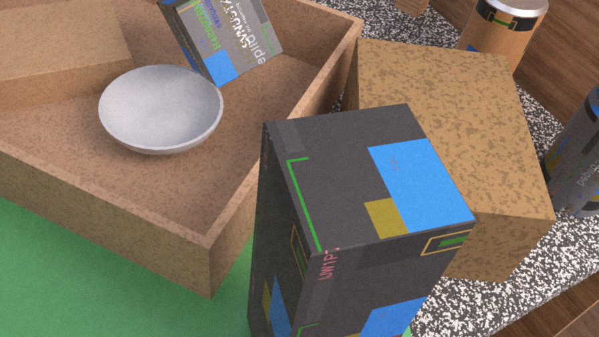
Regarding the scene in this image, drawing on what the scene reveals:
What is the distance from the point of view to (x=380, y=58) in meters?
0.46

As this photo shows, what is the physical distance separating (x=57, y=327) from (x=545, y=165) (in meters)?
0.43

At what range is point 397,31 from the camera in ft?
2.15

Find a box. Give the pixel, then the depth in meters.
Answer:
(349,225), 0.207 meters

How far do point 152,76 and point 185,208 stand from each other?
147mm

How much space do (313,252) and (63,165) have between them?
343 millimetres

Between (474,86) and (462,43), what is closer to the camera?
(474,86)

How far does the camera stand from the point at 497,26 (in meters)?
0.51

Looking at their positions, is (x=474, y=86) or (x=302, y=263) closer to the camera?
(x=302, y=263)

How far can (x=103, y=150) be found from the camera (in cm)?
48.1

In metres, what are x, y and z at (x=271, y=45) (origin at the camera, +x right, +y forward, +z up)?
(-0.024, 0.450, 0.104)

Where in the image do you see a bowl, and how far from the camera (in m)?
[160, 109], 0.516 m

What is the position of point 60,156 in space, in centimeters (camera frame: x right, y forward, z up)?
(-21.2, 47.1, 1.0)

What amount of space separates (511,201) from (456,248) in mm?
166

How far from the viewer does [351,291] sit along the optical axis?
234mm

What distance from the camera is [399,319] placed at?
28.3cm

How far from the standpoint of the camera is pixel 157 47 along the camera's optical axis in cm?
58.0

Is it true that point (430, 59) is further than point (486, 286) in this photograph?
Yes

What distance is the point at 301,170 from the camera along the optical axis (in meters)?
0.22
